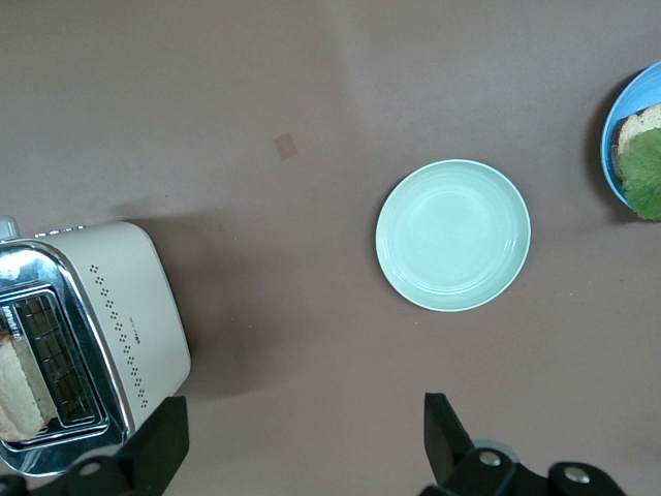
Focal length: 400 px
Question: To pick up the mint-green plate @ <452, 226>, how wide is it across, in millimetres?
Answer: About 198 millimetres

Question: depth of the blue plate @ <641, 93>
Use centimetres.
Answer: About 48.8 centimetres

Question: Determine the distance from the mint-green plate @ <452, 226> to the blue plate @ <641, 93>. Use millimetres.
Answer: About 277 millimetres

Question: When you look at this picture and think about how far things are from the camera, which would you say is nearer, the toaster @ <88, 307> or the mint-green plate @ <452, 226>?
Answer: The toaster

